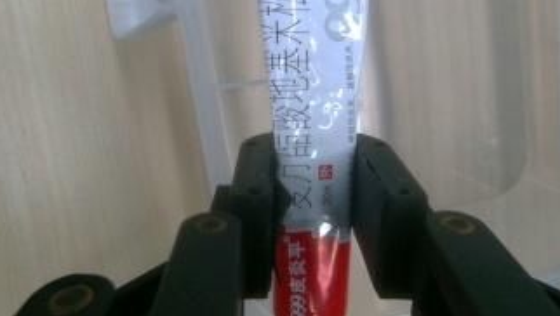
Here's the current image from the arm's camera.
(1) Check whether the distance from the camera to the spot at pixel (383, 269) is below 20 centimeters.
Solution: yep
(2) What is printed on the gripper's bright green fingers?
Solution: The fingers are black, not green
(3) What's the camera's distance to the ointment tube at (317, 131), in centimetres?
Solution: about 8.4 centimeters
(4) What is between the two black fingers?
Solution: An ointment tube
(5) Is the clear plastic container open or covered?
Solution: The container is open at the top.
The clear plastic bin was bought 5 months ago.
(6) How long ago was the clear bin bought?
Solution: 5 months ago
